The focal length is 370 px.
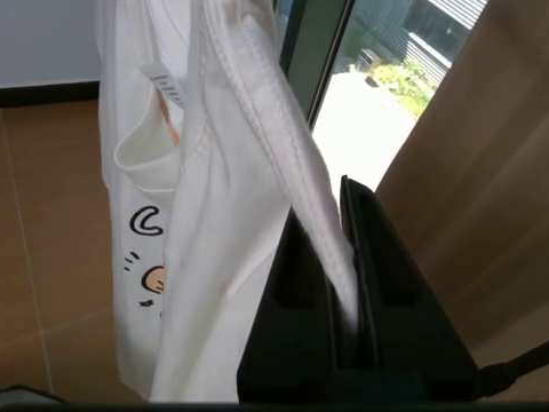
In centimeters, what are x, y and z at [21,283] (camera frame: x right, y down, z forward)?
(-78.6, 24.1, 121.1)

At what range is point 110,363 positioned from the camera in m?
1.096

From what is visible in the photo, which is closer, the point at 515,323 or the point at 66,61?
the point at 515,323

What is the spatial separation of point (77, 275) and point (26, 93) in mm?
937

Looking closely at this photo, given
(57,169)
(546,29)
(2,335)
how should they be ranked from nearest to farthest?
(546,29), (2,335), (57,169)

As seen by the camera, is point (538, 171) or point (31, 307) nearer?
point (538, 171)

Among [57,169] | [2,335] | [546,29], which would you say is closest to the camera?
[546,29]

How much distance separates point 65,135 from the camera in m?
1.642

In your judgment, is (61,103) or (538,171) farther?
(61,103)

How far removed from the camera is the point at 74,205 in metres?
1.425

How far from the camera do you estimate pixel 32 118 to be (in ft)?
5.488

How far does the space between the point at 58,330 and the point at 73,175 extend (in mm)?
631

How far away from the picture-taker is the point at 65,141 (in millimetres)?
1617

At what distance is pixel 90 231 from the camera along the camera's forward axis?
136.5 centimetres

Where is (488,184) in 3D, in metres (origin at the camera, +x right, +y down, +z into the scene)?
(0.369, -0.036, 0.606)

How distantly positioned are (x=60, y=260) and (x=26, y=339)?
264 millimetres

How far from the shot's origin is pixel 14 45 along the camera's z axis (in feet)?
4.984

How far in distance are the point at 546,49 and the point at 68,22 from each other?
5.580ft

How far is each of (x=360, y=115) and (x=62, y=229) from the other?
110.7 cm

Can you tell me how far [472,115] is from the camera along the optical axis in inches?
23.85

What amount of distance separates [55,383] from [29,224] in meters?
0.569

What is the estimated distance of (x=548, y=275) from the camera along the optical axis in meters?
0.557

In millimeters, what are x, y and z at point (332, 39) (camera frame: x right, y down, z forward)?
(187, -533, 1172)
